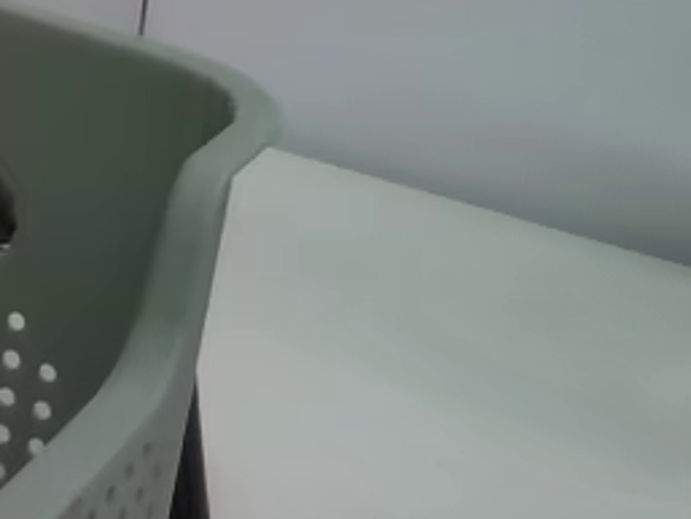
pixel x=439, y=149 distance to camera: 92.7 cm.
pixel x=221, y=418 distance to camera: 63.0 cm.
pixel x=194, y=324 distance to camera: 33.0 cm.
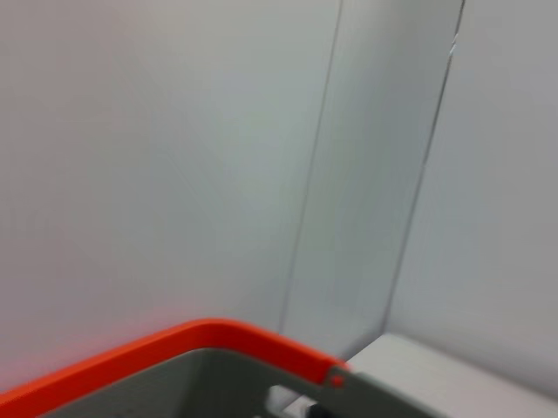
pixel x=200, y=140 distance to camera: 40.6 cm.
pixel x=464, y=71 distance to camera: 82.5 cm.
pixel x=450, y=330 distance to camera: 89.2 cm.
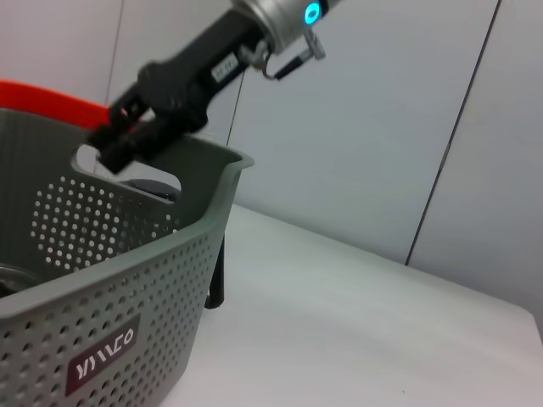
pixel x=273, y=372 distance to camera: 48.0 cm.
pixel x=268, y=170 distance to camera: 98.1 cm.
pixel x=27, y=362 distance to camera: 21.6 cm.
